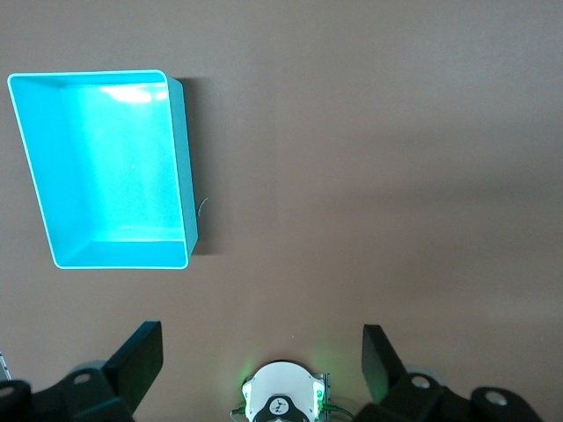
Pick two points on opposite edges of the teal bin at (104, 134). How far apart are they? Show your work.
Physical span ~ 26.3 cm
Opposite edges: (32, 177), (189, 162)
Span in the image = sqrt((189 - 32)**2 + (177 - 162)**2) = 158 px
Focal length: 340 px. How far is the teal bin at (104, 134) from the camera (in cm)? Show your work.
Depth = focal length * physical span / span in the image = 340 * 26.3 / 158 = 56.6 cm
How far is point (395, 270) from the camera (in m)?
0.70
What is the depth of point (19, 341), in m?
0.78
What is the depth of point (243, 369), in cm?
78.8
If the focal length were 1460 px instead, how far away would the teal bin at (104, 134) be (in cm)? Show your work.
Depth = focal length * physical span / span in the image = 1460 * 26.3 / 158 = 243.0 cm
